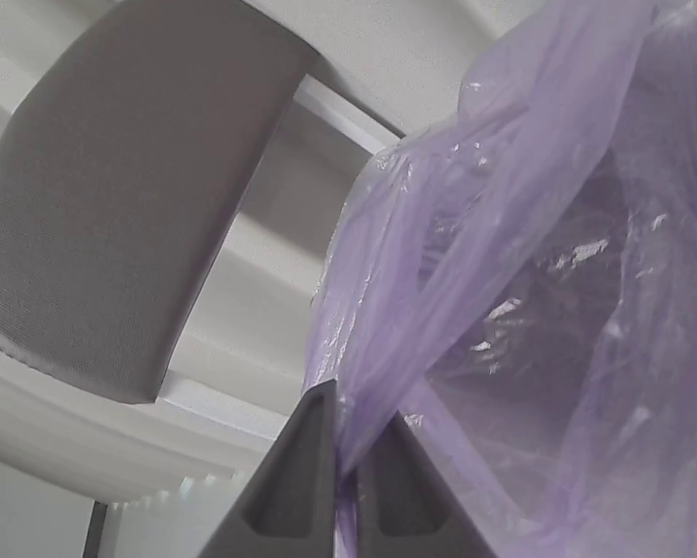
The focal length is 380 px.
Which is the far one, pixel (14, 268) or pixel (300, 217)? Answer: Pixel (300, 217)
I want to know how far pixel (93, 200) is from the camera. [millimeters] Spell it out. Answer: Two hundred forty-seven millimetres
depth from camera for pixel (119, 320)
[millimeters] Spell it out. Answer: Two hundred fifty-five millimetres
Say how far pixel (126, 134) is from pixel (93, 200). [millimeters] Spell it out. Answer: Sixty-one millimetres
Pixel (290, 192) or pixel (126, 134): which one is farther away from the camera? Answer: Pixel (290, 192)
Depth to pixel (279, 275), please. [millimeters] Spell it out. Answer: Five hundred forty-nine millimetres
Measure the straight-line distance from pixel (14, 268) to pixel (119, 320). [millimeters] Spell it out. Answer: Eighty-seven millimetres
